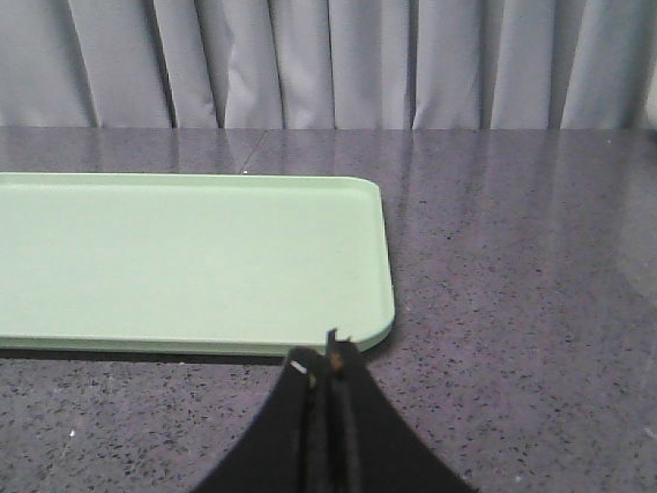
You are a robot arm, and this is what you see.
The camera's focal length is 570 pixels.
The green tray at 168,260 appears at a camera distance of 382 mm.
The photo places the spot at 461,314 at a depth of 323 mm.
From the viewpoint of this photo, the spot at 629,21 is 685 mm away.
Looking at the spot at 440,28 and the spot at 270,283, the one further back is the spot at 440,28.
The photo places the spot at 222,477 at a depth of 71 mm.
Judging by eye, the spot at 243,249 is 398 mm from the camera.
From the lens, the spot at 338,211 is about 466 mm away.
